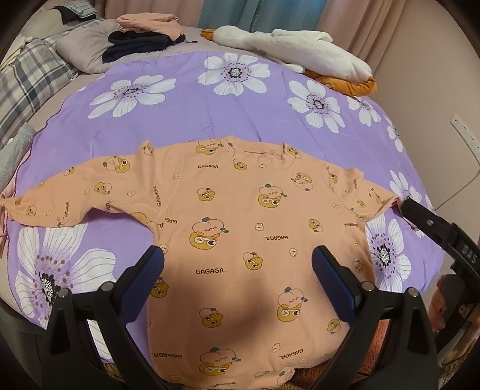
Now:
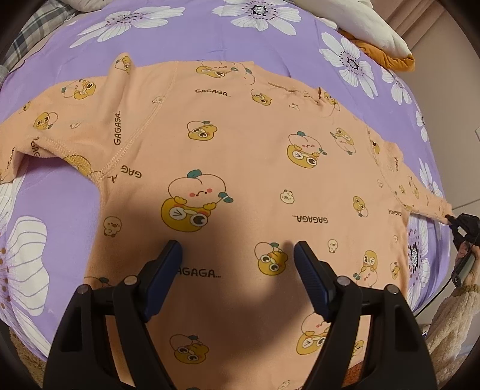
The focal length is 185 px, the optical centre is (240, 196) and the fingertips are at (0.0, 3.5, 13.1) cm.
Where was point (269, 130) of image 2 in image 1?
[246, 188]
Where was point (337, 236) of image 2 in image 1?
[296, 246]
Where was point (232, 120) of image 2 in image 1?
[223, 186]
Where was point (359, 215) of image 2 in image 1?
[315, 231]
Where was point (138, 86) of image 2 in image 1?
[161, 165]
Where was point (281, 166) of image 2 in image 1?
[255, 210]
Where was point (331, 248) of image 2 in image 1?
[292, 254]
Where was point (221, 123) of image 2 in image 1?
[217, 189]
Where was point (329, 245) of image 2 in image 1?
[290, 252]
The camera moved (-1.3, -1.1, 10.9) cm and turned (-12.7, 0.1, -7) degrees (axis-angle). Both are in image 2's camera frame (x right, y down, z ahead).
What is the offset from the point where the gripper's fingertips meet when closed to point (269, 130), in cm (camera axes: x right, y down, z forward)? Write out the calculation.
Same point in image 1: (246, 188)
Lens distortion: small
Without the rotation = (246, 188) rotated by (12.7, -0.1, 7) degrees = (249, 147)
Shift in x = 249 - 269 = -20 px
Pixels from centre = 249 - 240 = 9 px
Depth = (focal length × move right - pixels from centre × move ahead) / shift = (185 × (-1.3) - 9 × 10.9) / (-20) = (-240.5 - 98.1) / (-20) = -338.6 / (-20) = 16.9 cm
Right of the camera ≈ 2.7 cm
Down from the camera ≈ -6.3 cm
From the fingertips = (right, down, depth) - fingertips = (2.7, -6.3, 16.9) - (0.0, 3.5, 13.1) = (2.7, -9.8, 3.8) cm
If I closed now, would that point be between the fingertips? no
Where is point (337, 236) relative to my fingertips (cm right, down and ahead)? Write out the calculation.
Same point in image 1: (296, 246)
Lens distortion: too large to triangulate
Depth by eye ≈ 14.3 cm
Right of the camera ≈ 8.5 cm
Down from the camera ≈ 3.6 cm
From the fingertips = (right, down, depth) - fingertips = (8.5, 3.6, 14.3) - (0.0, 3.5, 13.1) = (8.5, 0.1, 1.2) cm
If I closed now, would that point be between the fingertips? no
